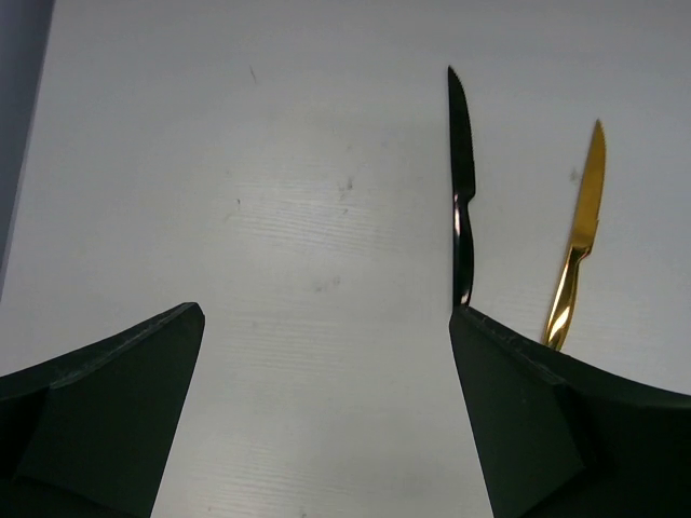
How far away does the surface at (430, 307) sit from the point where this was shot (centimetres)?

34.5 cm.

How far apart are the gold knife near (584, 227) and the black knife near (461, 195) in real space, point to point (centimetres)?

10.5 cm.

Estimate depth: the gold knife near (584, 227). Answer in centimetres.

34.8 cm.

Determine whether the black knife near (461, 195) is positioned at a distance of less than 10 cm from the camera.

No.

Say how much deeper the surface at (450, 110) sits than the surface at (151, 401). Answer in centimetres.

25.0 cm.

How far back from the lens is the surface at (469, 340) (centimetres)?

12.9 cm.

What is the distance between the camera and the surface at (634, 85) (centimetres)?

36.3 cm.

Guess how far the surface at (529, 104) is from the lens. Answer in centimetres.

36.3 cm.

